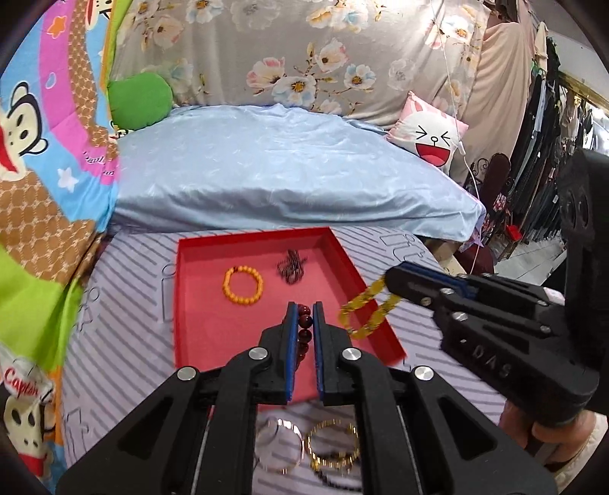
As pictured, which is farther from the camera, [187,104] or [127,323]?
[187,104]

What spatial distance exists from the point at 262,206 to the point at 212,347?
322 millimetres

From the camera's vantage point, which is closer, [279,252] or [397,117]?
[279,252]

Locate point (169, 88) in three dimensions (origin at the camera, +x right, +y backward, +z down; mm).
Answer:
(-641, -782, -754)

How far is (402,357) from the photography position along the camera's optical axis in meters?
0.23

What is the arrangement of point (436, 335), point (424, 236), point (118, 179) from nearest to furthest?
point (436, 335) < point (118, 179) < point (424, 236)

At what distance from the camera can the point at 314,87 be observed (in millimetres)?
997

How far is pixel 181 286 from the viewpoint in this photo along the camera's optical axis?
28.2cm

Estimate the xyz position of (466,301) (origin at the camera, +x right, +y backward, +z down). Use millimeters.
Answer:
(81, -94, 27)

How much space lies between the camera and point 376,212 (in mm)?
584

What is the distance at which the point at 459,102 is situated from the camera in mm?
926

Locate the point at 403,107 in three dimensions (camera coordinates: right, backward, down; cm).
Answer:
(56.5, -107.8, -79.8)

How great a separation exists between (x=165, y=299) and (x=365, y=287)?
0.28m

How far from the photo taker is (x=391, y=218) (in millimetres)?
605

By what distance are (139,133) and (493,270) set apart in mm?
1802

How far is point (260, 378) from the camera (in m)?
0.07

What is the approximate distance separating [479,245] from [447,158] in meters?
0.51

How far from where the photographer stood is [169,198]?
1.356ft

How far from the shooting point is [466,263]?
912 millimetres

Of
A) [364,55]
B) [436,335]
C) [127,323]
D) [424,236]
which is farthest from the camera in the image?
[364,55]

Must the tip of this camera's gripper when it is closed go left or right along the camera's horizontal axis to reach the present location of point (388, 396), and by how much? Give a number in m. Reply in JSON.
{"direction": "right", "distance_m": 0.024}

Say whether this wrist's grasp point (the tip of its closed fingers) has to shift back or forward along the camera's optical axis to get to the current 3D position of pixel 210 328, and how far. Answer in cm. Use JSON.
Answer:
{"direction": "forward", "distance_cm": 13.8}

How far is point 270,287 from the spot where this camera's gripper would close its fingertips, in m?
0.21

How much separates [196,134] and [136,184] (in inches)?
14.10

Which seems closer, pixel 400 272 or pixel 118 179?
pixel 400 272

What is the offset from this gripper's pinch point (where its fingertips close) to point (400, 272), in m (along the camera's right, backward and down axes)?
(0.061, -0.009, -0.019)

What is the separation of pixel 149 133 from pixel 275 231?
2.375ft
